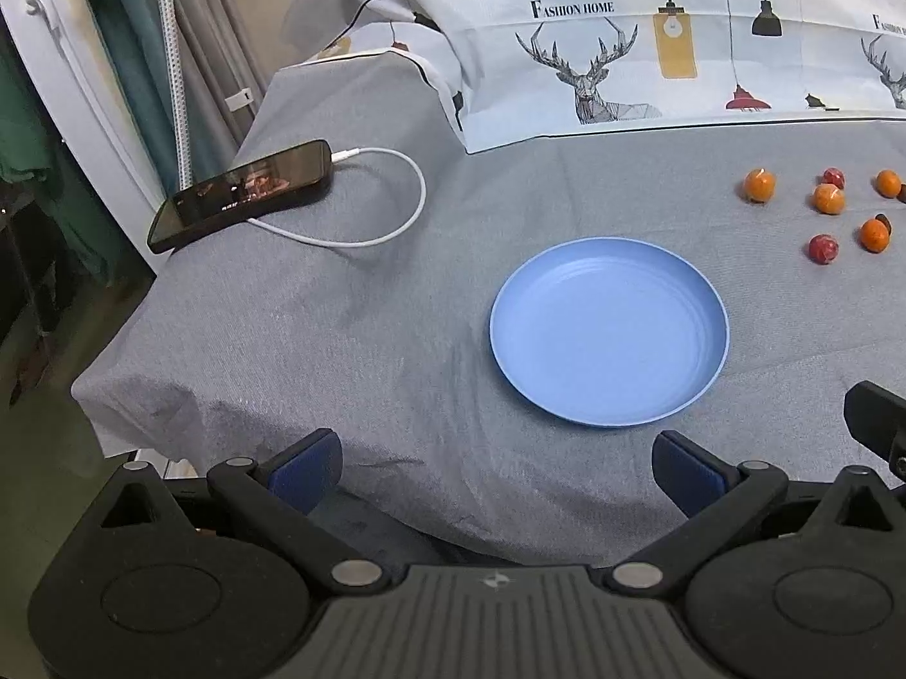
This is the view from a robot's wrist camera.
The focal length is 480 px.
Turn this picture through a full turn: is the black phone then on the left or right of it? left
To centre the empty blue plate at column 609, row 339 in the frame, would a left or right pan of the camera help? right
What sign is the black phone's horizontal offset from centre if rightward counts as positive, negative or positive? negative
